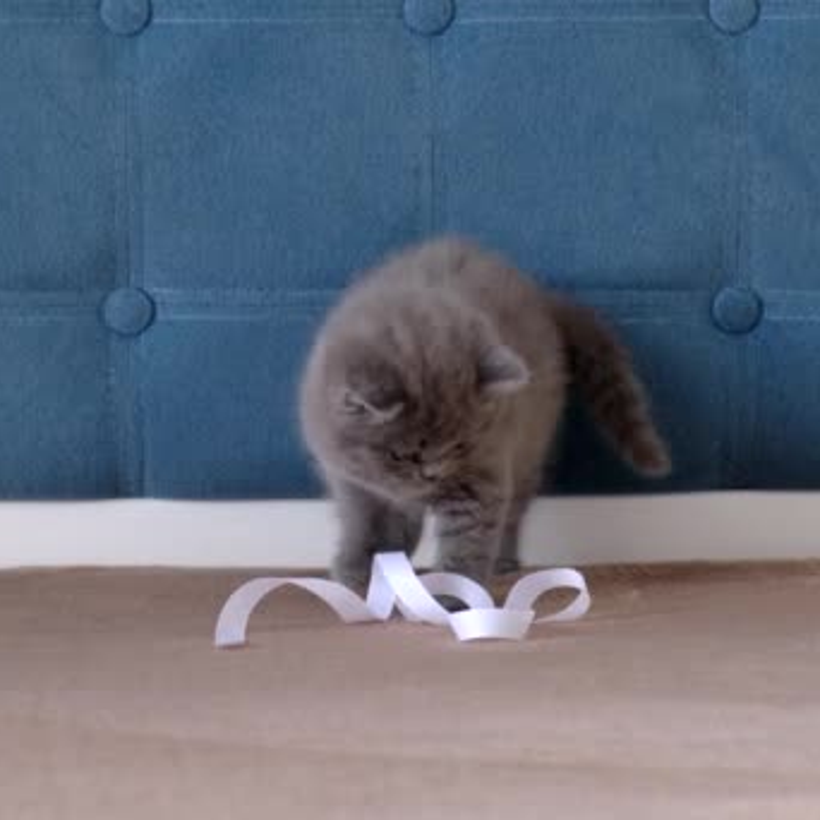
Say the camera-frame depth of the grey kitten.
1.2 m.

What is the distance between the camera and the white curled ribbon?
1.1 m.

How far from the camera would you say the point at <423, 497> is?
1.2 m.

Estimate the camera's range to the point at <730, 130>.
1.3 m.

